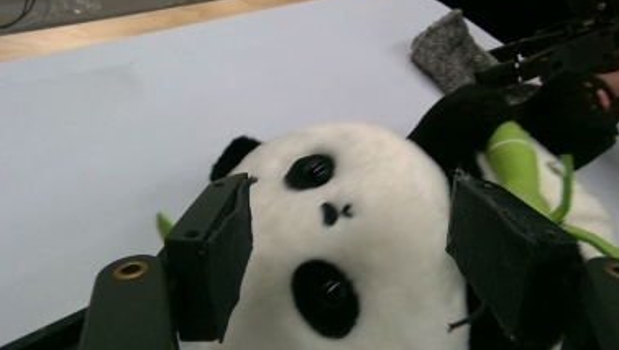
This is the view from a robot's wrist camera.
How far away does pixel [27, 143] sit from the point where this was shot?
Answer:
Looks like 24 cm.
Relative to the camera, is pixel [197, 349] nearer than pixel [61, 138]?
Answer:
Yes
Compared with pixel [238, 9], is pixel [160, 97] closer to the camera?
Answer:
Yes
